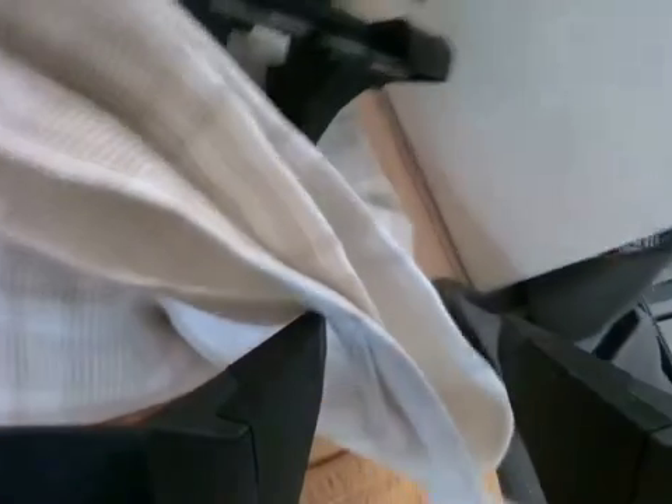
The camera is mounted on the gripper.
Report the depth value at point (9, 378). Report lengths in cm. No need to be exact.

Approximately 14 cm.

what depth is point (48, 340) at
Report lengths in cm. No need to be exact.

Approximately 14 cm.

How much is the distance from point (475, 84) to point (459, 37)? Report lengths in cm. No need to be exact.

Approximately 3 cm.

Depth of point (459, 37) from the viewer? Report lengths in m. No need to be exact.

Approximately 0.27 m.

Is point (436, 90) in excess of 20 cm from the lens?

Yes.

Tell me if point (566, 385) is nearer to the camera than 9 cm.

Yes.

